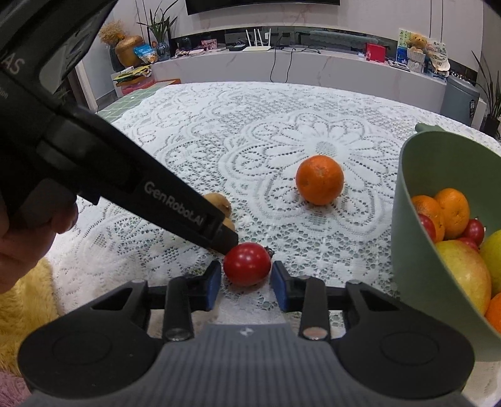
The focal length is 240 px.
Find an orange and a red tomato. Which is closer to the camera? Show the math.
Orange: pixel (319, 175), depth ≈ 18.7 cm
Red tomato: pixel (247, 263), depth ≈ 13.8 cm
Compare the depths: 13.8 < 18.7
Closer: red tomato
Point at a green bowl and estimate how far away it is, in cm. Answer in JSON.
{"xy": [437, 160], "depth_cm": 15.4}
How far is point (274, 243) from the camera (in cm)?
18.8
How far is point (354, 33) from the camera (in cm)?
123.6
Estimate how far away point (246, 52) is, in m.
1.413
